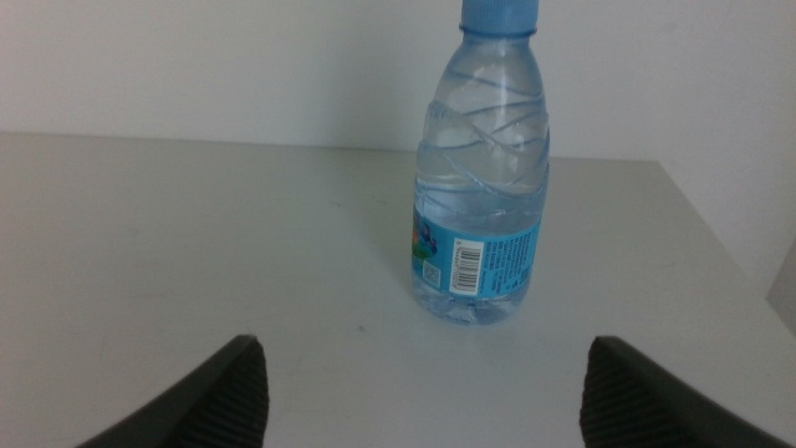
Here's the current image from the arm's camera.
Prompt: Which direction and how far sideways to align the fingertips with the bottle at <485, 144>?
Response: 3.1 centimeters to the right.

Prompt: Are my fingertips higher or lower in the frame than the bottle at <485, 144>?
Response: Lower.

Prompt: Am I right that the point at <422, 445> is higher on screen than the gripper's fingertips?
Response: No.

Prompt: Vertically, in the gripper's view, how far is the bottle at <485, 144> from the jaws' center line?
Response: 1.8 centimeters up.

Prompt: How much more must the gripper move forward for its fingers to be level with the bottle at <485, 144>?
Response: 14.2 centimeters.

